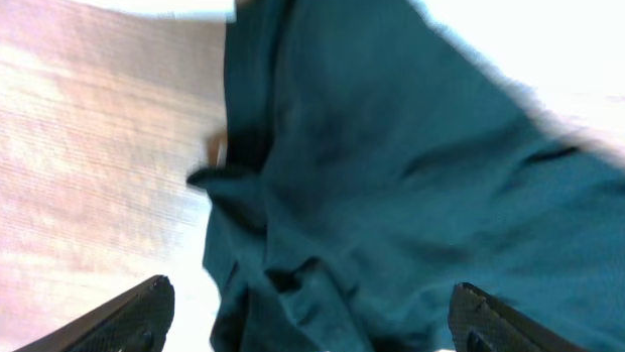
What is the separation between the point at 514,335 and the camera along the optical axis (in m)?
0.066

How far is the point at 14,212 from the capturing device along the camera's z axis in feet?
0.788

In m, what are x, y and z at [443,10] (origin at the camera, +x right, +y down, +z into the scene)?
(0.066, -0.084, 0.166)

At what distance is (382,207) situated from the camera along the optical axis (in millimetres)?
215

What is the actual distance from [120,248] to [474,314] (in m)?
0.253

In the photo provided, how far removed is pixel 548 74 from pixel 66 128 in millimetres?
288

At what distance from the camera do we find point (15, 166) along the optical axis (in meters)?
0.223

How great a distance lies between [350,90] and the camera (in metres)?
0.186

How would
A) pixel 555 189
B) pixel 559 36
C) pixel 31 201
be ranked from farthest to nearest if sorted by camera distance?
pixel 31 201 > pixel 555 189 > pixel 559 36

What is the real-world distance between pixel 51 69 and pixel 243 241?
15.5cm

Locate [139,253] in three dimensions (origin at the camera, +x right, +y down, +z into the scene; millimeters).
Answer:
(-133, 60, 251)

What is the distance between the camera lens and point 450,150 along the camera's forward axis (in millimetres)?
199

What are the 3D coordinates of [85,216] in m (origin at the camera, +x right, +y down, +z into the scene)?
(-0.166, 0.029, 0.238)

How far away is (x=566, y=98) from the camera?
181 mm

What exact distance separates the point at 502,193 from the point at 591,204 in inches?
2.34

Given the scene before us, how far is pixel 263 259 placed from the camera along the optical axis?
23.3 centimetres

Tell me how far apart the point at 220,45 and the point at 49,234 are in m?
0.201

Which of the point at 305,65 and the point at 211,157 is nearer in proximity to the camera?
the point at 305,65

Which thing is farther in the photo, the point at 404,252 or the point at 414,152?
the point at 404,252

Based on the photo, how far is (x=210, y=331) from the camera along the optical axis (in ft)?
0.940

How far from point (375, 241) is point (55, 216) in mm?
234

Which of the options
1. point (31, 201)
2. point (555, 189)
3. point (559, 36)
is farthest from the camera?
point (31, 201)

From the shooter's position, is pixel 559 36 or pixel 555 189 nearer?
pixel 559 36
